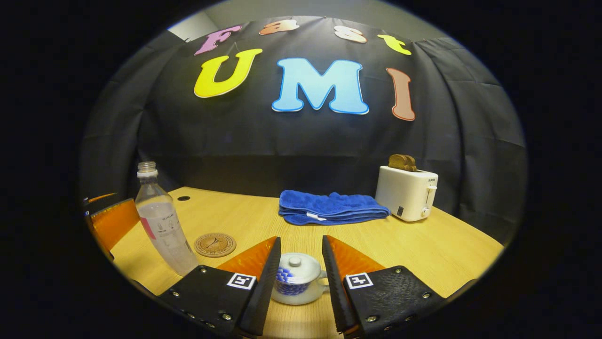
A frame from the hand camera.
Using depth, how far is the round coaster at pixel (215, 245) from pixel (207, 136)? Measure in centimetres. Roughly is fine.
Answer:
Roughly 54 centimetres
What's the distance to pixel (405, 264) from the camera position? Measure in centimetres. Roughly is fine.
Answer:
Roughly 18 centimetres
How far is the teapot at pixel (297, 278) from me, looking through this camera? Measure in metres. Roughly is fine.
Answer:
Roughly 0.11 metres
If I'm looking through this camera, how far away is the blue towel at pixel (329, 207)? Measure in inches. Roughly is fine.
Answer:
Roughly 18 inches
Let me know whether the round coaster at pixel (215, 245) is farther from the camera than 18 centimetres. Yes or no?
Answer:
Yes
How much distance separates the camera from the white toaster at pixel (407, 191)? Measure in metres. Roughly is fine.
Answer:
Roughly 0.36 metres
